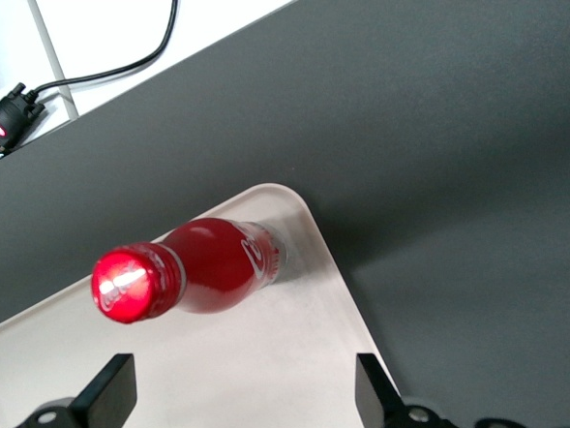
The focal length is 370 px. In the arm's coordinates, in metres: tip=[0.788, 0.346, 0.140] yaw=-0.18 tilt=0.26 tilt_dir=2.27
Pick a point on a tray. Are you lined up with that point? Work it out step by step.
Tray: at (270, 407)
Going straight down, the gripper lands at: (290, 305)
Error right in the image ≈ -0.018 m
Error up in the image ≈ -0.084 m
Image right, in the arm's axes = (cos(yaw), sin(yaw)) = (cos(-0.18), sin(-0.18)) = (0.984, -0.179)
Image up, in the arm's axes = (-sin(yaw), cos(yaw)) = (0.179, 0.984)
Move = error right × image right + error up × image up = -0.018 × (0.984, -0.179) + (-0.084) × (0.179, 0.984) = (-0.033, -0.079) m
Goal = tip + move = (0.788, 0.346) + (-0.033, -0.079) = (0.755, 0.267) m
Distance to move = √((-0.033)² + (-0.079)²) = 0.086 m
Lined up (within 0.02 m)? 0.086 ≥ 0.02, so no
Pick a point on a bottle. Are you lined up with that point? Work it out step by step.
Bottle: at (212, 269)
Going straight down, the gripper lands at: (290, 305)
Error right in the image ≈ -0.014 m
Error up in the image ≈ 0.038 m
Image right, in the arm's axes = (cos(yaw), sin(yaw)) = (cos(-0.18), sin(-0.18)) = (0.984, -0.179)
Image up, in the arm's axes = (-sin(yaw), cos(yaw)) = (0.179, 0.984)
Move = error right × image right + error up × image up = -0.014 × (0.984, -0.179) + 0.038 × (0.179, 0.984) = (-0.007, 0.040) m
Goal = tip + move = (0.788, 0.346) + (-0.007, 0.040) = (0.781, 0.386) m
Distance to move = √((-0.007)² + 0.040²) = 0.041 m
Lined up (within 0.02 m)? 0.041 ≥ 0.02, so no
